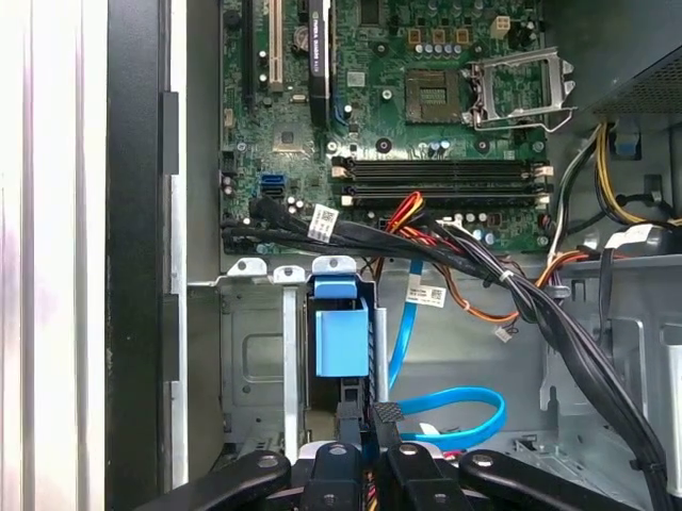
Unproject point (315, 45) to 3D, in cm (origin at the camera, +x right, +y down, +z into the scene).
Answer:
(-1.3, -12.6, 24.7)

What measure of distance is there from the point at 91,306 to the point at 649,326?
36.8 centimetres

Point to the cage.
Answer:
(453, 410)

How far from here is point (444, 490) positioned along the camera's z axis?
0.091m

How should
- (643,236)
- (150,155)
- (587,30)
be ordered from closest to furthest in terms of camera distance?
1. (150,155)
2. (643,236)
3. (587,30)

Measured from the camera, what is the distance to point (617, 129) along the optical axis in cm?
32.4

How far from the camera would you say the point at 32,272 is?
0.320 metres

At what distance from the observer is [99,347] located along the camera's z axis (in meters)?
0.320

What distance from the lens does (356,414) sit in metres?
0.160

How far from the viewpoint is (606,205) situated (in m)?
0.297

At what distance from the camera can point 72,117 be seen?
32.7cm

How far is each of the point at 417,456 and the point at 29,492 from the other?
13.50 inches

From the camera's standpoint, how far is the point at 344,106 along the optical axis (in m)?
0.307

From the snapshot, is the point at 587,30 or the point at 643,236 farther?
the point at 587,30

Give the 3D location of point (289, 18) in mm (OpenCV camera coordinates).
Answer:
(-37, -182, 317)

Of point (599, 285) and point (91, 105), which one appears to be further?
point (91, 105)

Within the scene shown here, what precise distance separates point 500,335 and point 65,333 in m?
0.333

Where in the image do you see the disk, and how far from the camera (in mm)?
(341, 336), 169 mm

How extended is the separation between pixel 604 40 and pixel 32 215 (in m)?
0.422
